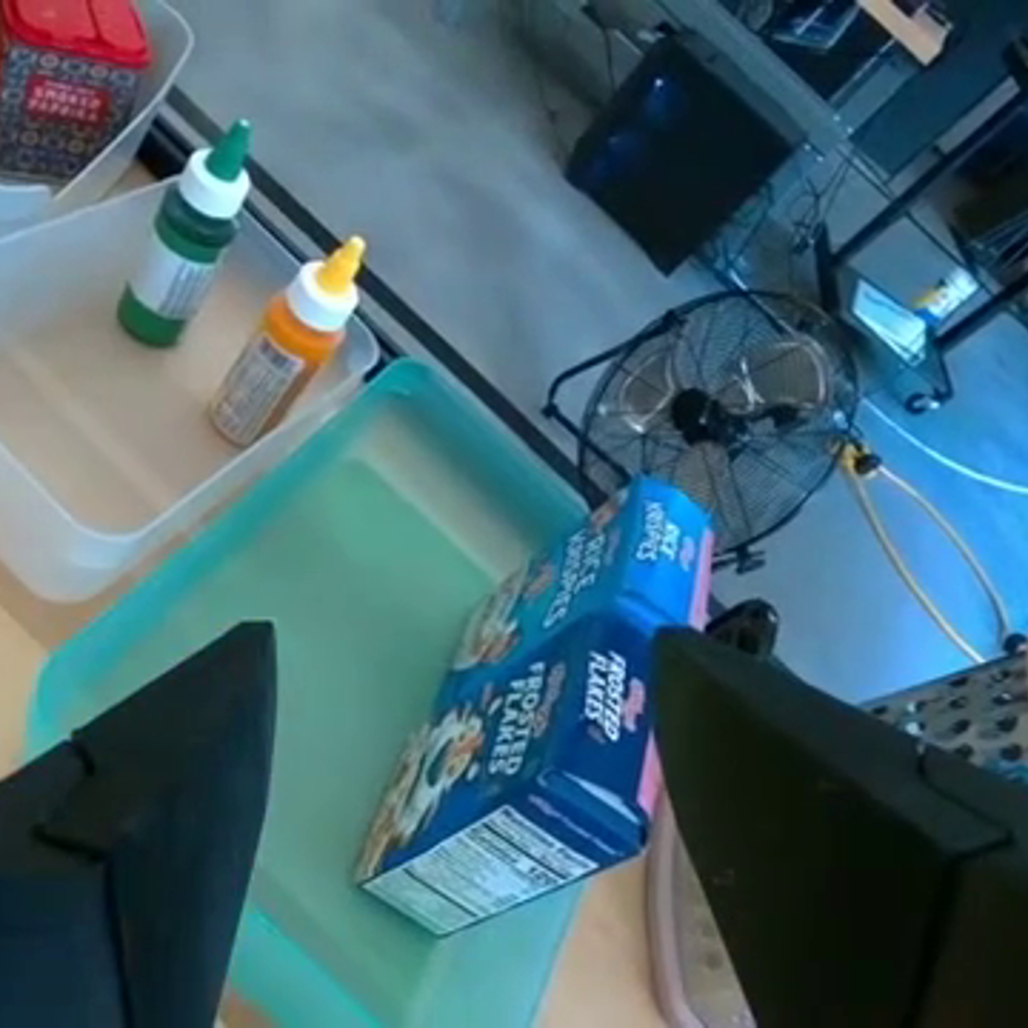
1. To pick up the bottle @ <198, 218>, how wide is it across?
32mm
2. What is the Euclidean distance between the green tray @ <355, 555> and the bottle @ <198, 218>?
168mm
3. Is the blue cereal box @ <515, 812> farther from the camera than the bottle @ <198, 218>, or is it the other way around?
the bottle
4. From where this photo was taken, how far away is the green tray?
446mm
